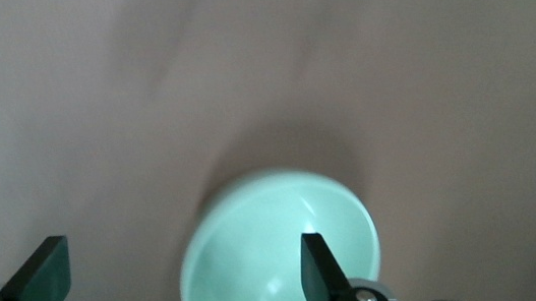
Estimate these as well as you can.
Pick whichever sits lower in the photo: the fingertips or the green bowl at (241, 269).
the green bowl at (241, 269)
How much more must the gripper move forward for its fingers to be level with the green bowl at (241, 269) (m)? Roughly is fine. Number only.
0.10
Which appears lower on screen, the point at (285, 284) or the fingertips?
the point at (285, 284)
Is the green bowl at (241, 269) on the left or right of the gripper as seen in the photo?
right
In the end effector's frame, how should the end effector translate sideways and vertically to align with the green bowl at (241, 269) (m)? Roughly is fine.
0.03 right and 0.07 down
